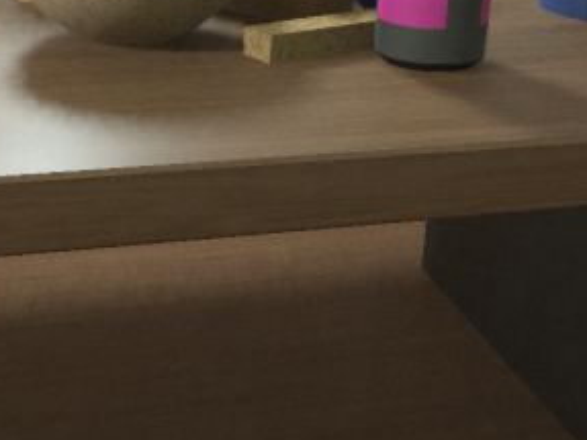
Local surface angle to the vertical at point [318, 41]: 0 deg
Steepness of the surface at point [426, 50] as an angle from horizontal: 90 deg
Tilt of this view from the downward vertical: 65 deg
